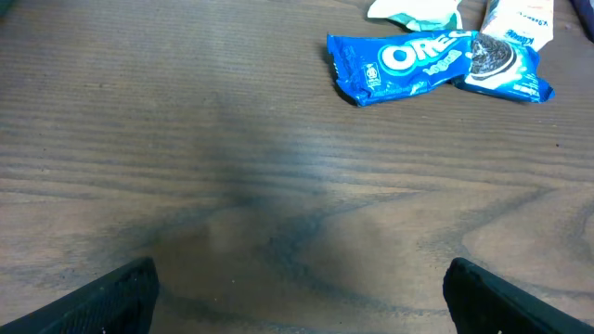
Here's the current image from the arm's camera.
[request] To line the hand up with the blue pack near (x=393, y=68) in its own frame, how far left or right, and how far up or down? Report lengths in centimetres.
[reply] 7 right and 4 up
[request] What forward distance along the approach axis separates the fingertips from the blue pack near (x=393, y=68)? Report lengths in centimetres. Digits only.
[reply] 16
